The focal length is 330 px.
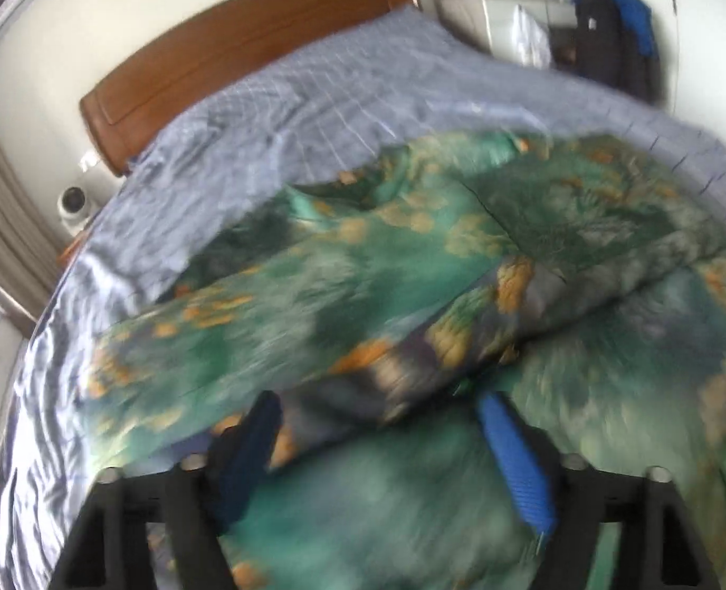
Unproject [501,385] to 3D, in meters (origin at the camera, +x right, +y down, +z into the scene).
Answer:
(0.075, 0.049, 0.161)

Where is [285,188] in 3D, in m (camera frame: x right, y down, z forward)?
(-0.098, -0.134, 0.389)

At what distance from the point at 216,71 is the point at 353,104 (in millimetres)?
1153

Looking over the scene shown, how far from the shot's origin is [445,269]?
17.7 cm

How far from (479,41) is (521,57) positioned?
0.805ft

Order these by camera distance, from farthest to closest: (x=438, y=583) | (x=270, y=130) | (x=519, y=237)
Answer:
1. (x=270, y=130)
2. (x=519, y=237)
3. (x=438, y=583)

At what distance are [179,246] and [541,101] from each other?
67.8 cm

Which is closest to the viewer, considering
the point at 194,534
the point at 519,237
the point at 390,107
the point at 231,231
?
the point at 194,534

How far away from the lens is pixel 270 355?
171 mm

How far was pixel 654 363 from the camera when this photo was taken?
0.128m

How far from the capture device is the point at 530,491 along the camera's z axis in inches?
2.52

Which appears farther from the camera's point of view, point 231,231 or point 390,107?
point 390,107

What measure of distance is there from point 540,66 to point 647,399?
1.866m

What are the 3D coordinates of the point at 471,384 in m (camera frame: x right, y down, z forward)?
(0.059, 0.049, 0.168)

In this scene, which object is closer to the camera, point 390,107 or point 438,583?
point 438,583

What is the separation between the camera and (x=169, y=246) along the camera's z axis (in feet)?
1.563

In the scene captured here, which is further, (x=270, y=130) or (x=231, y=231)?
(x=270, y=130)

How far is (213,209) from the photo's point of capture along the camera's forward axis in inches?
20.17

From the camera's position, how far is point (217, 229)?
45.1cm

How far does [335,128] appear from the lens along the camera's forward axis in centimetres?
61.0

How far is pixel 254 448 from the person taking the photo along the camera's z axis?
8.7cm

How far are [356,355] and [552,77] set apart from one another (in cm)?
78.7

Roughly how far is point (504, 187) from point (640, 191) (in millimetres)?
122
